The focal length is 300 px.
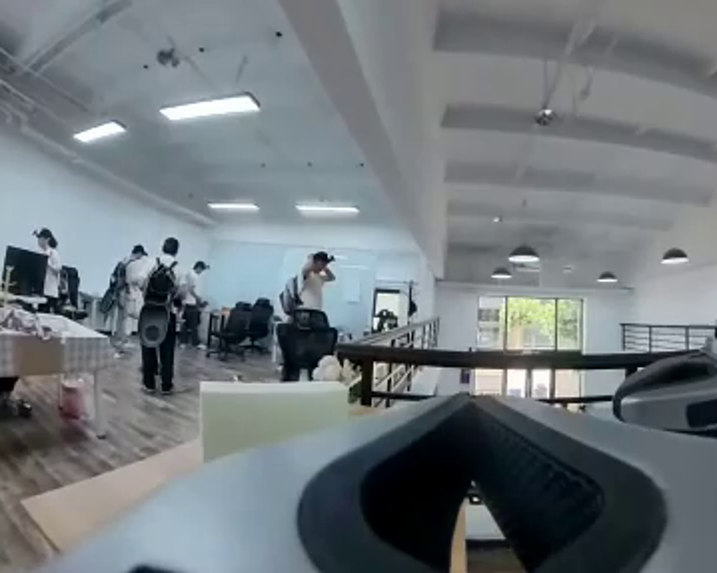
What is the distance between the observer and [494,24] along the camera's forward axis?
1.84 metres

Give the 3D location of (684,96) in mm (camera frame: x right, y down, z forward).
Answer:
(3345, -2069, 1596)

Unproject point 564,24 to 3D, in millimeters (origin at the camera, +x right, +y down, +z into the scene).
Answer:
(1534, -2207, 1552)

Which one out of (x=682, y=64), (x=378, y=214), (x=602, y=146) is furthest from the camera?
(x=378, y=214)

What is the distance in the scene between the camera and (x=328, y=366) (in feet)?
3.10

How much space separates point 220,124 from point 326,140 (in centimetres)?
168.2

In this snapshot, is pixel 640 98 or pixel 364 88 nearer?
pixel 364 88

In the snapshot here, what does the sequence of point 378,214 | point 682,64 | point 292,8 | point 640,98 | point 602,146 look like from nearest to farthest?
point 292,8 → point 682,64 → point 640,98 → point 602,146 → point 378,214

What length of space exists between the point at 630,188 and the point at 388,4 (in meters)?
5.27

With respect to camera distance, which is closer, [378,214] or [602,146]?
[602,146]

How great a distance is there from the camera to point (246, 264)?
256.59 inches

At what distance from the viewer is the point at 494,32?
6.271ft

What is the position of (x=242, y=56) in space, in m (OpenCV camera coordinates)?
(-1.440, -2.408, 2.883)

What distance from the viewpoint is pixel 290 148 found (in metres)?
4.99

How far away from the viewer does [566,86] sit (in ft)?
7.24

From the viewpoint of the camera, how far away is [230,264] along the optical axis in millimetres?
6575

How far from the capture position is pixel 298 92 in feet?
11.31

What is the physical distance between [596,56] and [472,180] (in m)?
3.00

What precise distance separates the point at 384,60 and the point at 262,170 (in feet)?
17.49

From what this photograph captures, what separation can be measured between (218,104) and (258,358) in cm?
439.6

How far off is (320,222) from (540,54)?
5029 mm

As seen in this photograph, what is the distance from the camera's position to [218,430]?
1.512 ft
